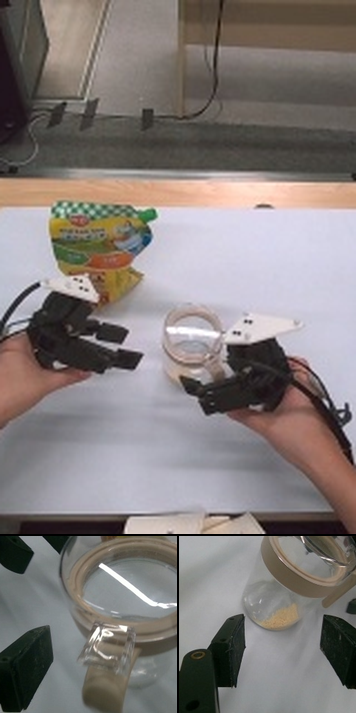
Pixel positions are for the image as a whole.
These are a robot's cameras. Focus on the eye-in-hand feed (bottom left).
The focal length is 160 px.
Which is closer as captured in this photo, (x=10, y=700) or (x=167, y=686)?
(x=10, y=700)

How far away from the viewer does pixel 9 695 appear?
0.222 ft

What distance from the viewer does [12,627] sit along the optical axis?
0.215 metres

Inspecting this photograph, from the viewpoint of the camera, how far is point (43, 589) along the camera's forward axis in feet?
0.792

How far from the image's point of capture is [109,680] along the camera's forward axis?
2.59 inches

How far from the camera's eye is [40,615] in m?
0.214

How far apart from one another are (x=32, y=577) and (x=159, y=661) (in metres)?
0.220

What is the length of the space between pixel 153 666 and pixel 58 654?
0.099m

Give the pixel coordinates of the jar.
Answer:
(138,591)

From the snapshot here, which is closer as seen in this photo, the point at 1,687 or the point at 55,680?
the point at 1,687

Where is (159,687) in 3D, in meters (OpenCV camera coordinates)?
(0.063, 0.056, 0.135)

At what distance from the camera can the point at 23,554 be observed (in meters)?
0.113

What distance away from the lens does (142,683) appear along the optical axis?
0.140 meters

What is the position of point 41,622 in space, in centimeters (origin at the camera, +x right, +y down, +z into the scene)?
(-5.8, -0.2, 20.8)

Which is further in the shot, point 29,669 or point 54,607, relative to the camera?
point 54,607

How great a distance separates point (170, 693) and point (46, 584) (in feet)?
0.694

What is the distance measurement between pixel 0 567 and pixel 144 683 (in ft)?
0.969

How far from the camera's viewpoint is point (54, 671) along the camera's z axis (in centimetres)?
16.8
